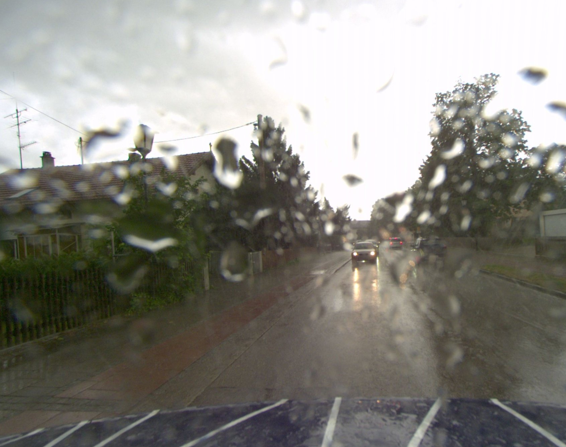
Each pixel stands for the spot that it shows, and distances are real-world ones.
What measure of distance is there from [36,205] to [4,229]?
278cm

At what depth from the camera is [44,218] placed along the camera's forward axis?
18.3 meters

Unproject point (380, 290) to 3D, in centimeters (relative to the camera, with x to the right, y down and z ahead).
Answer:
(312, 211, 905)

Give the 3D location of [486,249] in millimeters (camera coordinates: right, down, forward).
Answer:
(14924, 1828, 19811)

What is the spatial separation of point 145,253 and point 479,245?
74.9ft

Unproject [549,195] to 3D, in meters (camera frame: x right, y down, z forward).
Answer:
(21.38, -2.39, 21.03)

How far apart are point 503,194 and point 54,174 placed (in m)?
36.3

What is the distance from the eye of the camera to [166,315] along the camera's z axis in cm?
785

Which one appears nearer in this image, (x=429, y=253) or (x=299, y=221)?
(x=429, y=253)

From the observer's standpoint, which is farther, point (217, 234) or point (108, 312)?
point (217, 234)

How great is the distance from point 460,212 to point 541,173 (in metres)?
9.89

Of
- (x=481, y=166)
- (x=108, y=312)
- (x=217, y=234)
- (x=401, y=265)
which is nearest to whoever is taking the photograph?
(x=108, y=312)

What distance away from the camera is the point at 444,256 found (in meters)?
14.5

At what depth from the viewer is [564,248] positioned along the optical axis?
442 inches

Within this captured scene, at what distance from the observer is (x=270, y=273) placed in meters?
15.9

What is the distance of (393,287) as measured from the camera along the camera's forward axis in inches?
385

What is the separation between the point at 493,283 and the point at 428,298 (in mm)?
3898

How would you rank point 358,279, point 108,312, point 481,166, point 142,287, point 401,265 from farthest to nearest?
point 481,166
point 401,265
point 358,279
point 142,287
point 108,312

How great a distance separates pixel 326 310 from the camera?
7.29 m

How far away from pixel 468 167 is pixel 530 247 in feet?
32.3

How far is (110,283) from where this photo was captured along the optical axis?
7.05 m

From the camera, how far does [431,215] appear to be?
31.6 metres
